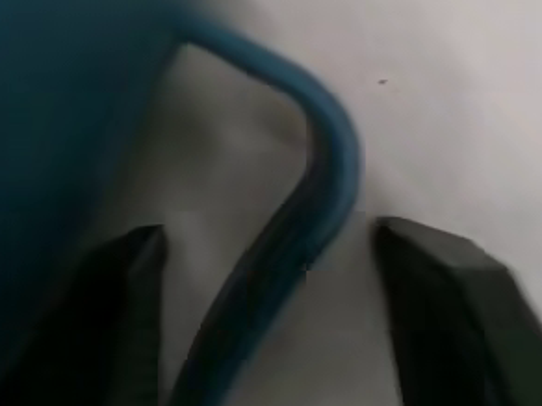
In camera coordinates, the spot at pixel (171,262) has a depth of 10.0 cm.
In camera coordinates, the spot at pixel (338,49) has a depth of 10.0 cm.
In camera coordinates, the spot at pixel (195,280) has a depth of 10.0 cm.
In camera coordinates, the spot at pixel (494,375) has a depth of 6.6 cm.
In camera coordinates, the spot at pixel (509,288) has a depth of 7.5 cm.
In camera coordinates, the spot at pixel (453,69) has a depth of 9.9 cm.
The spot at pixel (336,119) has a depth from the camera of 9.6 cm.
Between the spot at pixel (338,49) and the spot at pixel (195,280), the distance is 3.7 cm.
